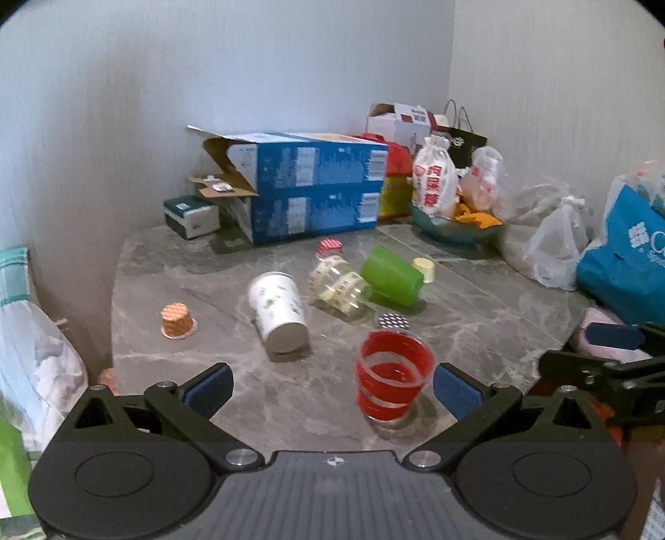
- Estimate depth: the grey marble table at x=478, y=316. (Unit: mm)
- about 455 mm
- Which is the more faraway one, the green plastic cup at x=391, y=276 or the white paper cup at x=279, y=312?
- the green plastic cup
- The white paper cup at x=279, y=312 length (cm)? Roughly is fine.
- about 11 cm
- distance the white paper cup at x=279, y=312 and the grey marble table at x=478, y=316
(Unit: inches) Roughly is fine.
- about 12 in
